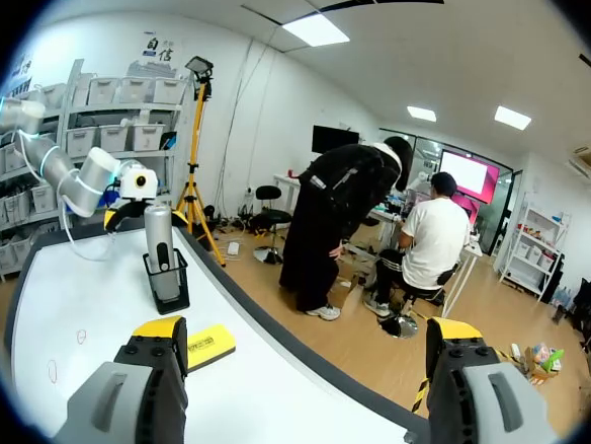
So which is further, the point at <345, 287> or the point at <425, 72>?
Answer:
The point at <425, 72>.
What distance separates the point at <463, 151> from the camera?
Answer:
3.96 metres.
If I'm looking through this camera, how far away is the point at <489, 231>?
Answer:
3.71 metres.
Assess if the point at <385, 360> is at a larger distance from the camera than the point at <416, 111>.
Answer:
No.
Can you tell how far the point at <368, 190> is from the camera?
Answer:
1.13 metres.
